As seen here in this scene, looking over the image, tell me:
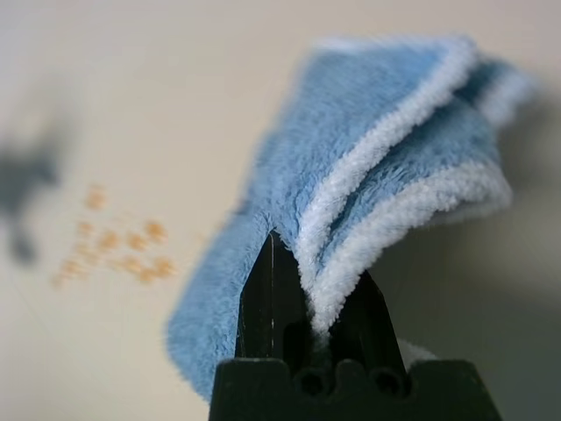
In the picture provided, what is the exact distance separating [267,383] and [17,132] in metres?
0.470

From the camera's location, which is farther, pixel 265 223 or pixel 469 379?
pixel 265 223

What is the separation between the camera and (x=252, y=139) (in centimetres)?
22.0

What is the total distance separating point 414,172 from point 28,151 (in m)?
0.433

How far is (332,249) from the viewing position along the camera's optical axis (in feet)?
0.315

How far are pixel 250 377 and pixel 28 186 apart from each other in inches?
16.30

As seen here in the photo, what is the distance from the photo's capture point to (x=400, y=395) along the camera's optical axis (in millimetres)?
63

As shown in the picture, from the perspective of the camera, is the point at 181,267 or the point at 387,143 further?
the point at 181,267

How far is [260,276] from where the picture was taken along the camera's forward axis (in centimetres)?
9.8

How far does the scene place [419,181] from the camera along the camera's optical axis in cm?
9.4

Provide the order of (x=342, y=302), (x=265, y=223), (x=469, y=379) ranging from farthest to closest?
1. (x=265, y=223)
2. (x=342, y=302)
3. (x=469, y=379)

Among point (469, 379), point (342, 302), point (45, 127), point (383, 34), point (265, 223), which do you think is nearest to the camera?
point (469, 379)

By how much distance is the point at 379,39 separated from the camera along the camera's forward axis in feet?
0.612

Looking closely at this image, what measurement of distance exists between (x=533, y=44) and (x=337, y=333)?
0.500 feet

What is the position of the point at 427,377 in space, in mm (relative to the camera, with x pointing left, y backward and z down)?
(-28, -63, 31)

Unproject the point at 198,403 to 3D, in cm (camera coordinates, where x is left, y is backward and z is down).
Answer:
(4.4, -19.7, 11.2)

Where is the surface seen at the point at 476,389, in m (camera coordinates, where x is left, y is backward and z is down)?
(-0.036, -0.061, 0.032)

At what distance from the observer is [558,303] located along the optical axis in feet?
0.419

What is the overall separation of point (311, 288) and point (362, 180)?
0.035 m

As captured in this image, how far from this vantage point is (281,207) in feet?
0.383

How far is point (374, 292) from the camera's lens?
92 millimetres

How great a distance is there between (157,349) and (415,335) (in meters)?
0.161

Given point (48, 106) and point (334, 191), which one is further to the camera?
point (48, 106)
